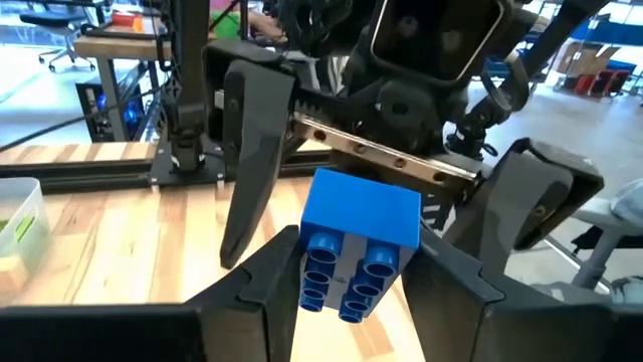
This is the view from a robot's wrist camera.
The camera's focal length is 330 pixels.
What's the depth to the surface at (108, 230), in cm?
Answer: 46.2 cm
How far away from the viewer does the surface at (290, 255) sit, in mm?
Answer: 80 mm
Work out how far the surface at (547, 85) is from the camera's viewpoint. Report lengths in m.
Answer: 5.190 m
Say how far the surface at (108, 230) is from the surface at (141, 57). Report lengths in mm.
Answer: 1424 mm
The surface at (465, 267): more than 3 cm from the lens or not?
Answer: Yes
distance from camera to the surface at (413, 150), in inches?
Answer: 6.1 in
